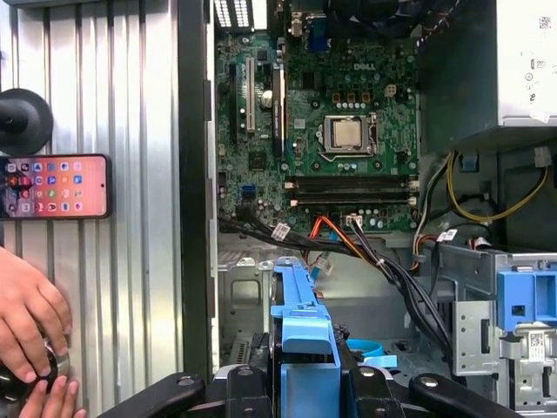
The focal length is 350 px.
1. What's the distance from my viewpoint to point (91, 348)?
431 millimetres from the camera.
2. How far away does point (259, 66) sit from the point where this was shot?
About 410 millimetres from the camera.
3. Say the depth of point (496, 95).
282 millimetres, roughly.
